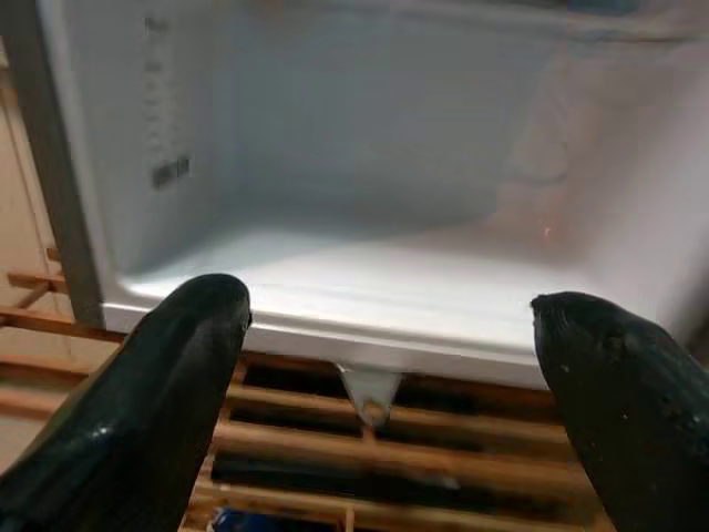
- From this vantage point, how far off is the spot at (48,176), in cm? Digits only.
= 24.3
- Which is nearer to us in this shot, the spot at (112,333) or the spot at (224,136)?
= spot at (112,333)
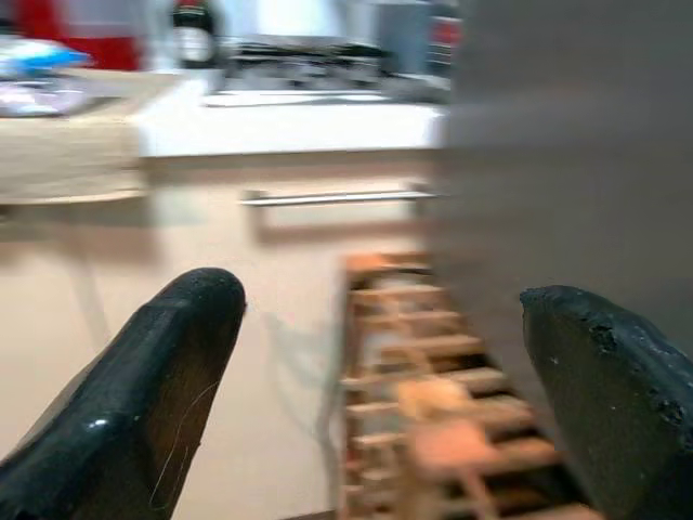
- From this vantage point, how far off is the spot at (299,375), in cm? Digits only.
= 59.9
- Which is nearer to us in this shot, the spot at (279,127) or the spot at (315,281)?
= spot at (279,127)
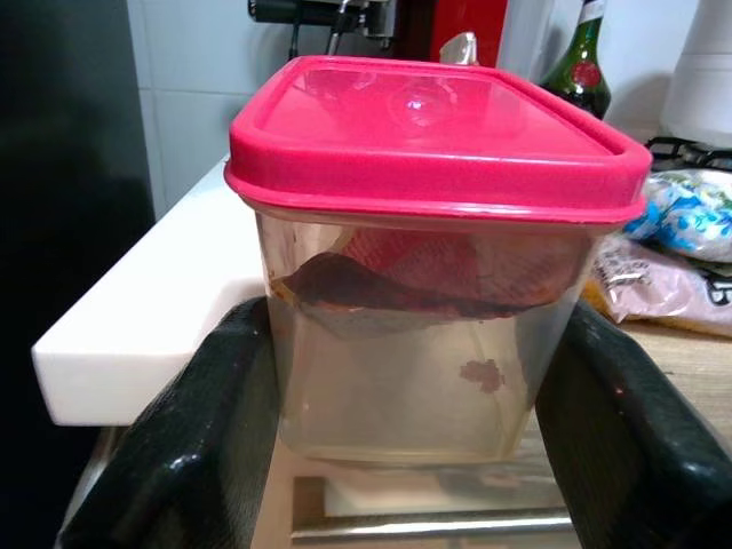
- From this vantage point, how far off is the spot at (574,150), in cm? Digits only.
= 6.6
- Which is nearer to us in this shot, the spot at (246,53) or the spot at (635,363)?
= spot at (635,363)
